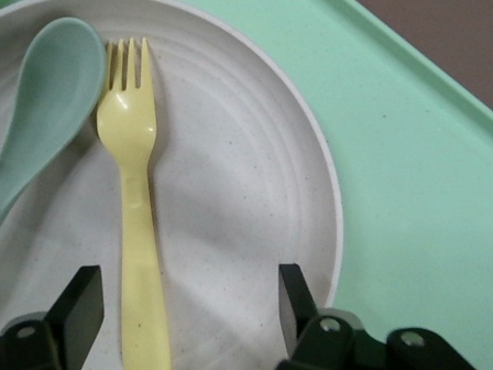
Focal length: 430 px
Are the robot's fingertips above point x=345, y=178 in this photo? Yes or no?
No.
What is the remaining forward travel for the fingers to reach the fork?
2.2 cm.
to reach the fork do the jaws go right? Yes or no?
No.
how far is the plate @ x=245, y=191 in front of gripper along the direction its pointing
3.4 cm.
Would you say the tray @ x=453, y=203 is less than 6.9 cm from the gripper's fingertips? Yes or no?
No.
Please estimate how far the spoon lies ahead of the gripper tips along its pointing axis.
2.4 cm.
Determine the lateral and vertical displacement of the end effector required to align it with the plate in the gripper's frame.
2.4 cm to the right / 2.7 cm up.
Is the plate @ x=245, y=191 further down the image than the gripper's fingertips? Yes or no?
No.
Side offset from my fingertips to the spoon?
5.4 cm to the left.
